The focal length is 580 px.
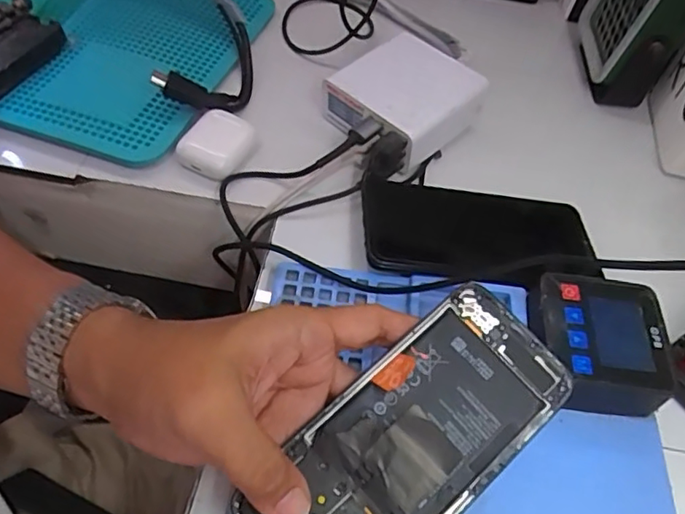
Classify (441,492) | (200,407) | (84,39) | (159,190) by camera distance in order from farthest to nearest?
(84,39), (159,190), (441,492), (200,407)

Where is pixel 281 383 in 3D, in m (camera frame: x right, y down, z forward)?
(-0.028, 0.059, 0.269)

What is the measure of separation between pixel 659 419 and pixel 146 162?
35.5cm

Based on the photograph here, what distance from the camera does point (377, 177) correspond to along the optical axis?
39.4 centimetres

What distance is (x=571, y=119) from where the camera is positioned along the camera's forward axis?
501 millimetres

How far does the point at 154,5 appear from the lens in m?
0.49

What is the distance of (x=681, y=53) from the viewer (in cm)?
44.0

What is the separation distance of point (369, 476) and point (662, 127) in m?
0.37

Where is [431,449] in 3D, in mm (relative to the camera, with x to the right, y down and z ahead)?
(40, 87, 262)

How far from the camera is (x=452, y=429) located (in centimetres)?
26.6

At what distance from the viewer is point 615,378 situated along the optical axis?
29.7 cm

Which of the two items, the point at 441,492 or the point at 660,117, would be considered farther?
the point at 660,117

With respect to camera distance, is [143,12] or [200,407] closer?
[200,407]

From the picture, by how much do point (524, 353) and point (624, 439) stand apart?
0.290 feet

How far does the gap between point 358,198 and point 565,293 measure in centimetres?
14.8

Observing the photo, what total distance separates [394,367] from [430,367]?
0.062 ft

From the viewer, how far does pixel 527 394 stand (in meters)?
0.27

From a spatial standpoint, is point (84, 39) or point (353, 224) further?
point (84, 39)

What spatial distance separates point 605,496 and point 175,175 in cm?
32.3

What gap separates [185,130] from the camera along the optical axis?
40.2cm

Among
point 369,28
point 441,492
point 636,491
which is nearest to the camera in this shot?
point 441,492

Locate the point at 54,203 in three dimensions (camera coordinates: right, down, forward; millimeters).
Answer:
(-209, -39, 420)

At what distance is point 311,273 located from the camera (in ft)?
1.14
